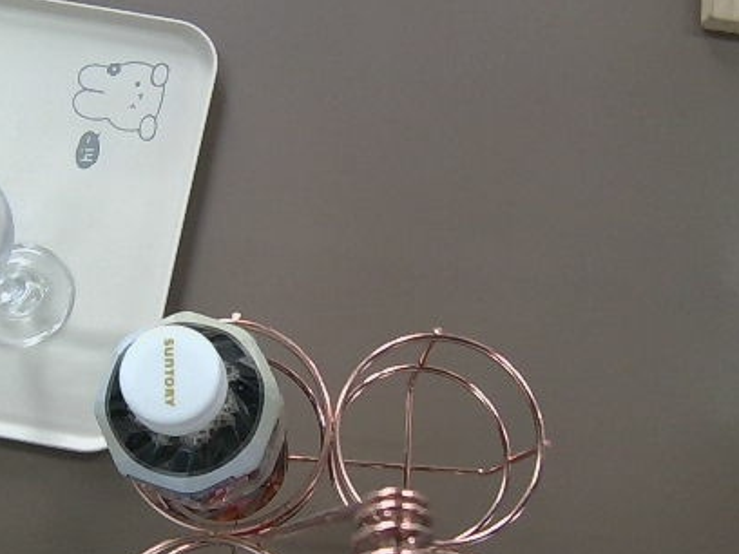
the point at 620,11 z-depth (mm) = 651
camera-to-point at 66,221 distance (mm) = 570
measured depth of the point at 328,171 (mm) = 598
